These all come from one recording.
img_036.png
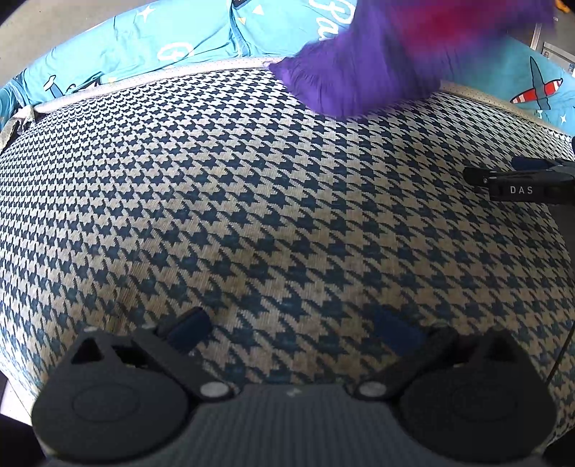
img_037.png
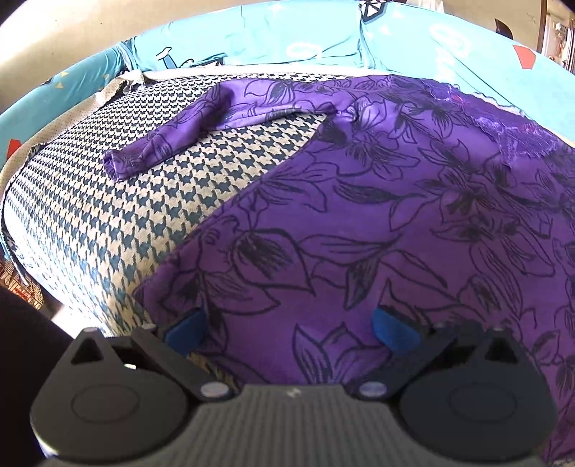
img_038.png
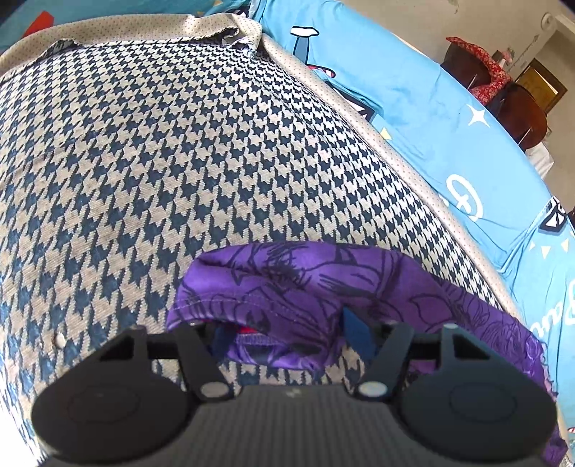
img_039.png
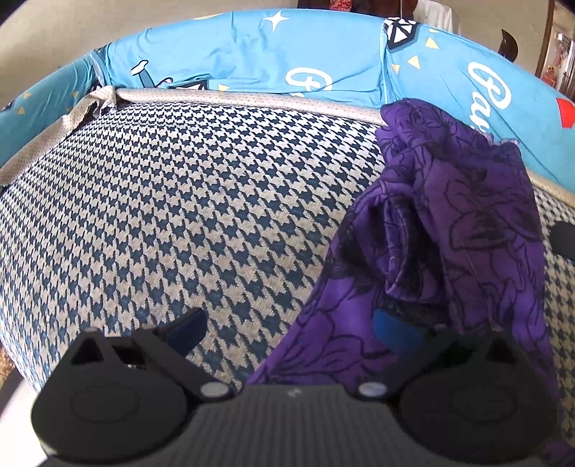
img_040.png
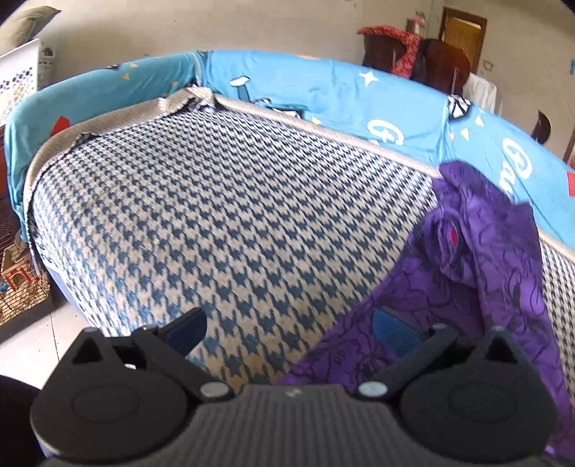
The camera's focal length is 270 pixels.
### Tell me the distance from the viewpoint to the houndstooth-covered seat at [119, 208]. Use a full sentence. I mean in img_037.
The camera is separated from the houndstooth-covered seat at [119, 208] by 0.226 metres.

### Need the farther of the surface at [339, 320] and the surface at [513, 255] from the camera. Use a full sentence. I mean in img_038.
Between the surface at [513, 255] and the surface at [339, 320], the one that lies farther from the camera is the surface at [513, 255].

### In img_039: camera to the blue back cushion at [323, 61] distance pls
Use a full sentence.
The distance between the lens and the blue back cushion at [323, 61] is 0.343 metres.

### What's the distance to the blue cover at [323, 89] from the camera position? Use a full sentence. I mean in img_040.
The distance from the camera to the blue cover at [323, 89] comes out to 0.520 metres.

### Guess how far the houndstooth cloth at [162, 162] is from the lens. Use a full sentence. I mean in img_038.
Relative to the camera, the houndstooth cloth at [162, 162] sits at a depth of 0.200 metres.

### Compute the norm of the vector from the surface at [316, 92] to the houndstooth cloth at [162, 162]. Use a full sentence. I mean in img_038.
The surface at [316, 92] and the houndstooth cloth at [162, 162] are 0.279 metres apart.

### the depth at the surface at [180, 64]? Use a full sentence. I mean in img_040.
The z-distance from the camera to the surface at [180, 64] is 0.560 metres.

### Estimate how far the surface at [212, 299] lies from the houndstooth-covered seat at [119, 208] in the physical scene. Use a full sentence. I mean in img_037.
The real-world distance between the houndstooth-covered seat at [119, 208] and the surface at [212, 299] is approximately 0.163 metres.

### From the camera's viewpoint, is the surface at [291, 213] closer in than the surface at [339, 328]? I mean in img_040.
No

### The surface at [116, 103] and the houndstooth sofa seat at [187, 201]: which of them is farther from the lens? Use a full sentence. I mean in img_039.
Depth comparison of the surface at [116, 103] and the houndstooth sofa seat at [187, 201]: the farther is the surface at [116, 103].

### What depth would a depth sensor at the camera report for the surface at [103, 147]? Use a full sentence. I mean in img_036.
In camera coordinates, the surface at [103, 147] has a depth of 0.267 metres.

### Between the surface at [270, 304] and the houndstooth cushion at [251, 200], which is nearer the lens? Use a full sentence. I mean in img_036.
Weighing the houndstooth cushion at [251, 200] against the surface at [270, 304] for camera distance, the nearer is the surface at [270, 304].

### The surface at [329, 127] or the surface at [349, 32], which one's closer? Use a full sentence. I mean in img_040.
Checking the surface at [349, 32] against the surface at [329, 127], the one with less depth is the surface at [329, 127].

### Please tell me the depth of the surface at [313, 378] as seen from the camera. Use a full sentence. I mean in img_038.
Along the camera's viewing axis, the surface at [313, 378] is 0.165 metres out.

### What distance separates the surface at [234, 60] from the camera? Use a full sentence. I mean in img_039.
The distance between the lens and the surface at [234, 60] is 0.377 metres.

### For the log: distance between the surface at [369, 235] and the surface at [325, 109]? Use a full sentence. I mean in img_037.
Measured point to point, the surface at [369, 235] and the surface at [325, 109] are 0.184 metres apart.

